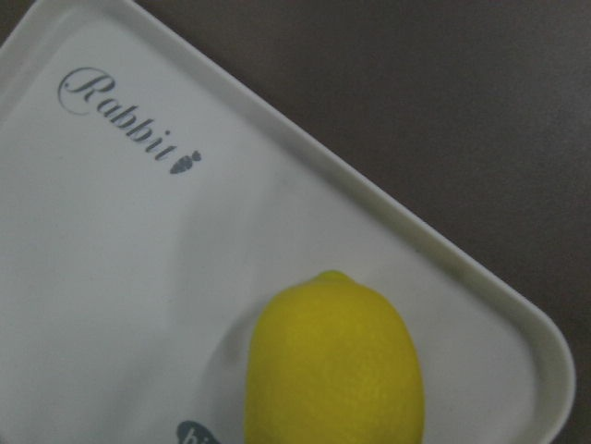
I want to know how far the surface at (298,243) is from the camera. Around 19.7 cm
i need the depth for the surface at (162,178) Around 21.0 cm
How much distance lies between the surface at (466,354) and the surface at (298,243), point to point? Around 8.7 cm
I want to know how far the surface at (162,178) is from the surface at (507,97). Around 16.4 cm
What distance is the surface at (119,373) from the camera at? Around 20.6 cm
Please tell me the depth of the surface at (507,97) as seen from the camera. Around 18.9 cm
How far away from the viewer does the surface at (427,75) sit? Around 19.5 cm
